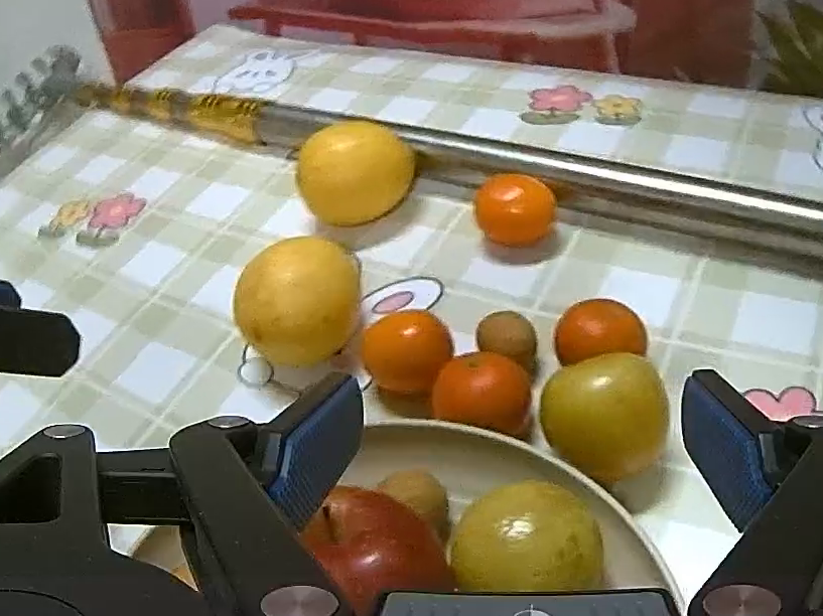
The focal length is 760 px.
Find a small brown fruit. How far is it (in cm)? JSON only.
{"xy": [508, 338], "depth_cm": 30.6}
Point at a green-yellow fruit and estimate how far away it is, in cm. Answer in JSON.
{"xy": [603, 417], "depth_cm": 25.0}
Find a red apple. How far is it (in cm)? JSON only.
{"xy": [372, 543], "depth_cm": 19.3}
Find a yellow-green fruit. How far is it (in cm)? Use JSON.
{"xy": [528, 537], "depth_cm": 20.8}
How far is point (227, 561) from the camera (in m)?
0.06
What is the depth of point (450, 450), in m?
0.26
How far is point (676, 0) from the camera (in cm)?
67.0
